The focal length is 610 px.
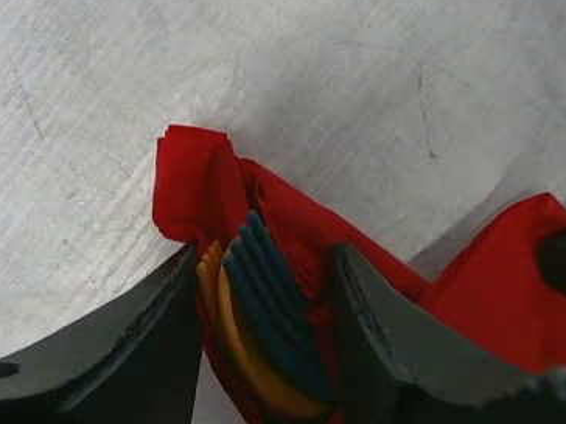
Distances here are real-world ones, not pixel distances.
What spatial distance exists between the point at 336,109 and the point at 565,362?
3.32 inches

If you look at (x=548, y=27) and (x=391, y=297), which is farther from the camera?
(x=548, y=27)

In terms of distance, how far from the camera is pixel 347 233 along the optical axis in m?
0.15

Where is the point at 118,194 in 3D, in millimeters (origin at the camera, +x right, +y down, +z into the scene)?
(-41, -4, 155)

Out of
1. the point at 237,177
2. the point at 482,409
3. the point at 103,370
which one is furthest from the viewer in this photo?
the point at 237,177

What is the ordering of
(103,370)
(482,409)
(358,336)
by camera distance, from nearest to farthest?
(482,409) → (103,370) → (358,336)

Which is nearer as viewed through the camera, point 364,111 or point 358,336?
point 358,336

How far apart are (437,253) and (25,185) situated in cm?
10.6

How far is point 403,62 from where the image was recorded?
15.3 centimetres

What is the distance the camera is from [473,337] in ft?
0.47

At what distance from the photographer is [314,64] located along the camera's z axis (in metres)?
0.15

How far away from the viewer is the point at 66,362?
0.08 m

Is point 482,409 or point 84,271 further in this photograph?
point 84,271

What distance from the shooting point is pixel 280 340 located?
0.14 meters

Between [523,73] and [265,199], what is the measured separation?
0.242 feet

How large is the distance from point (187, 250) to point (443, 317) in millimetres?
60

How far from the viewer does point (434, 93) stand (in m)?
0.15

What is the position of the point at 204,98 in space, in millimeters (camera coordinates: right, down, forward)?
(-20, -28, 153)

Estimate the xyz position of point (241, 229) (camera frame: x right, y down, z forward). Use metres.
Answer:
(-0.009, 0.004, 0.137)

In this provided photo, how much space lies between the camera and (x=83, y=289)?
157 mm

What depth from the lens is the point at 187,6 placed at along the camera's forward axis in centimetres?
15.1

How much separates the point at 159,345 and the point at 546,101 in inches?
4.51

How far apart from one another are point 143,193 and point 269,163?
3.3 cm
